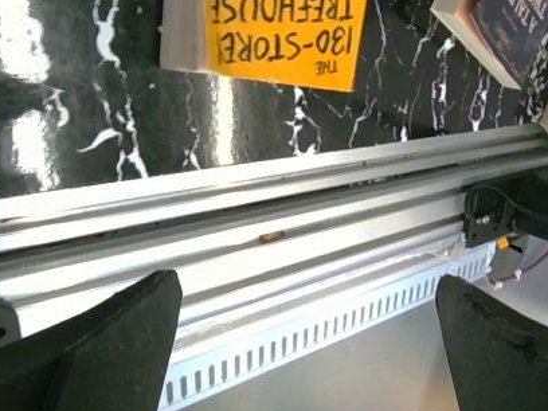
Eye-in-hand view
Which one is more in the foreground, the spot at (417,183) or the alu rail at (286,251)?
the alu rail at (286,251)
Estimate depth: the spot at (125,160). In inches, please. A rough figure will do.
12 in
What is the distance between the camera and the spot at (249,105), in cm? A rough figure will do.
34 cm
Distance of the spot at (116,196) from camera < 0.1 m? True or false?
false
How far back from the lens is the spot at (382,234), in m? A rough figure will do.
0.45 m
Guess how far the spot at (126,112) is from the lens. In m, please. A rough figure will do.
0.29 m
